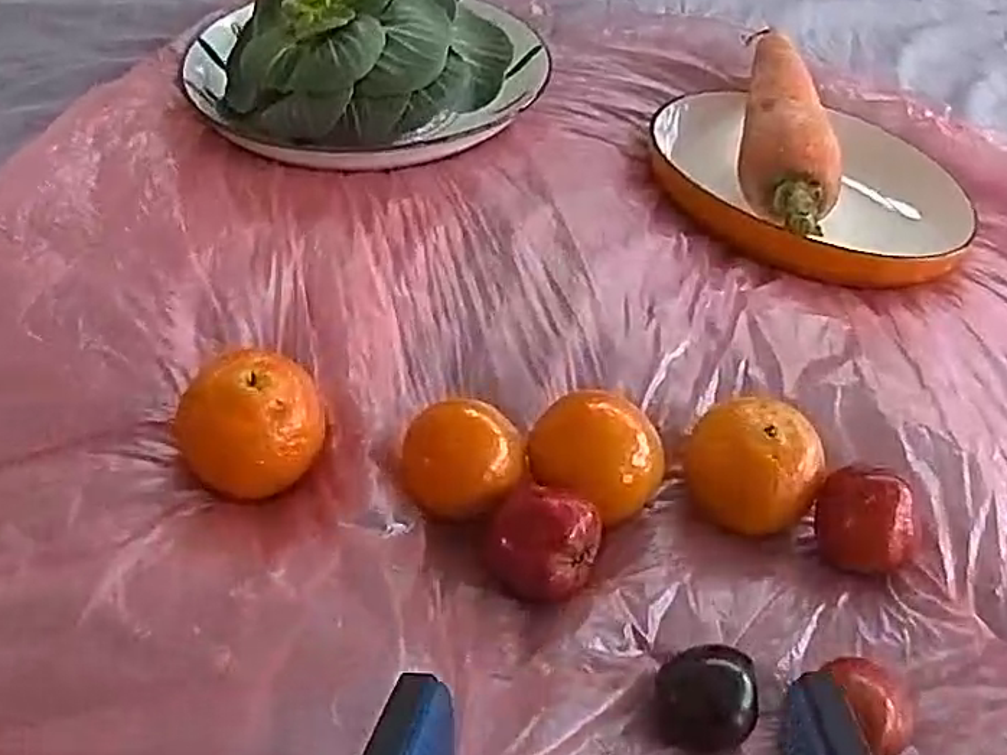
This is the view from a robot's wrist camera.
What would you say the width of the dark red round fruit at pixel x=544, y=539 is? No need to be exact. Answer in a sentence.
I'd estimate 3 cm.
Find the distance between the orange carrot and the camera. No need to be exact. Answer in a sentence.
It's roughly 37 cm from the lens.
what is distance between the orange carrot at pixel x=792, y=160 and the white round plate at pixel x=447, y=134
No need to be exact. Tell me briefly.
Looks like 15 cm.
